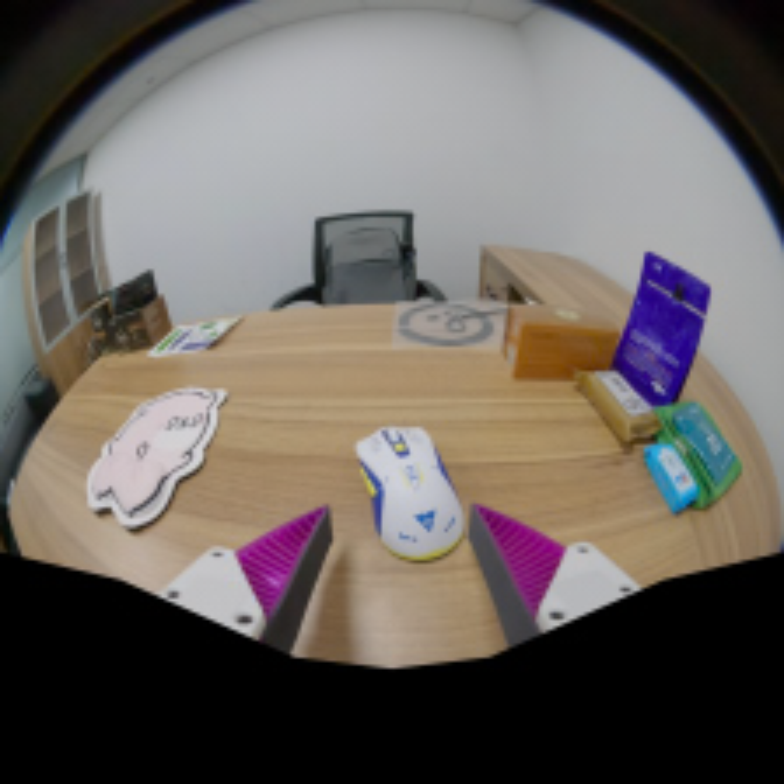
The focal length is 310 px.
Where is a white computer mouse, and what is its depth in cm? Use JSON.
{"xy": [418, 509], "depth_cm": 19.2}
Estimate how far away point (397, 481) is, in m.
0.204
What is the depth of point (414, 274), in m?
1.109
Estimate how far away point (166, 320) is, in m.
0.566
